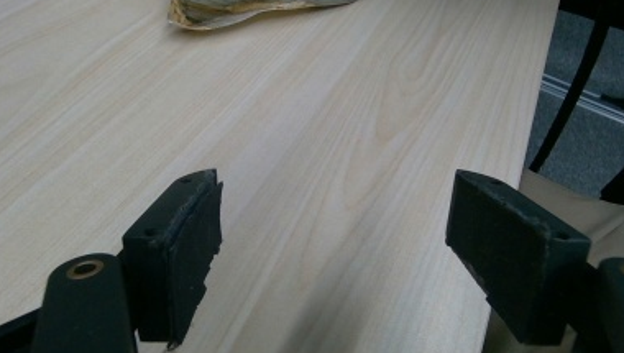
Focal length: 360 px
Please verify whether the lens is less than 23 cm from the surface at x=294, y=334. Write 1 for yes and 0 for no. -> 1
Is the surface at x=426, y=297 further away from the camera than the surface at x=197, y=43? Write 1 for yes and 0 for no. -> 0
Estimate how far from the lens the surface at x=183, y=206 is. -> Roughly 7.8 cm.
